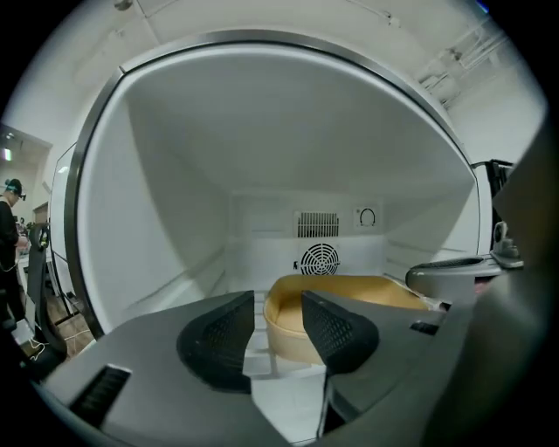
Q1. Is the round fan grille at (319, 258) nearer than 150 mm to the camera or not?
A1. No

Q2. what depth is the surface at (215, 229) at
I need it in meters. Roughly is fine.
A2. 0.16 m or so.

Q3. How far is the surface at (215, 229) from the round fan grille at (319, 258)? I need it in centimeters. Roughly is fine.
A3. roughly 19 cm

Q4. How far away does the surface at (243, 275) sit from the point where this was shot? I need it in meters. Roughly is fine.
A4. 0.23 m from the camera.

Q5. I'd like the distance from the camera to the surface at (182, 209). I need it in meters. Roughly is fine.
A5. 0.09 m or so.

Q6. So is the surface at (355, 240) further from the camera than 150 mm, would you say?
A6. Yes

